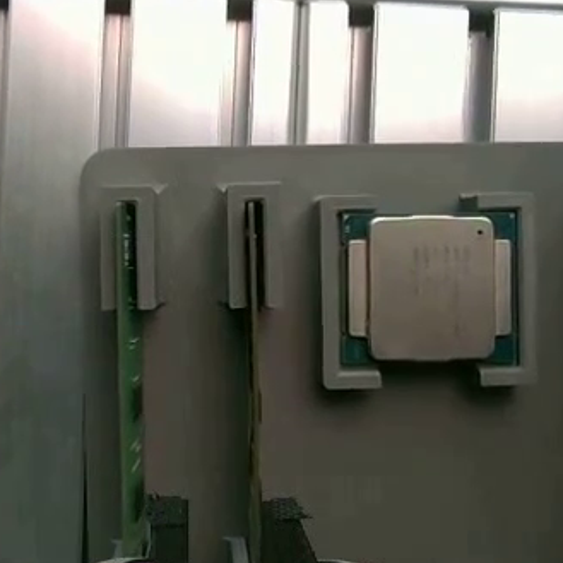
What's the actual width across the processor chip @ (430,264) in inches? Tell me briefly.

The width across the processor chip @ (430,264) works out to 1.5 inches.

